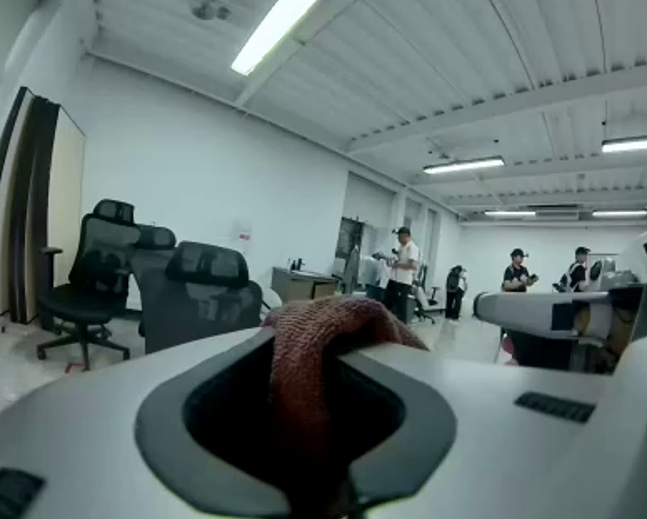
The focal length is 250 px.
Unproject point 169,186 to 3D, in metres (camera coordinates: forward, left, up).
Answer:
(2.538, 1.818, 0.817)

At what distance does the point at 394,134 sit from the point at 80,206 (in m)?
4.021

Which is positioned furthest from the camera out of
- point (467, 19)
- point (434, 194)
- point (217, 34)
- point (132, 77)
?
point (434, 194)

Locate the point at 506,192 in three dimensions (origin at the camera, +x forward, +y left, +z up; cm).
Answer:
(444.9, -367.5, 115.6)

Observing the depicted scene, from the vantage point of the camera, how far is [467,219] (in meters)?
5.584

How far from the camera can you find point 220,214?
9.777 feet

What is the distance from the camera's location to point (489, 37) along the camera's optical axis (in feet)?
4.537

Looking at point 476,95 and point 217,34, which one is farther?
point 476,95

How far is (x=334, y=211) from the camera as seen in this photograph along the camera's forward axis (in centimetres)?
411.2

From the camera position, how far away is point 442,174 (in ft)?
14.435

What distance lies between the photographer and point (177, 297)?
0.928 m

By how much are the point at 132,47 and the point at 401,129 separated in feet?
11.867

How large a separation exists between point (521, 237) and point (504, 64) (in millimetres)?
4385

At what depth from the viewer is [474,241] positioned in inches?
222.35

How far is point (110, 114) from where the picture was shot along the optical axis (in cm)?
193.6

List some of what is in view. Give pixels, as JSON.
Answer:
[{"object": "cloth", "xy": [315, 362]}]

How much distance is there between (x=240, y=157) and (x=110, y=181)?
5.425 feet

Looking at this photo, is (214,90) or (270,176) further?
(270,176)
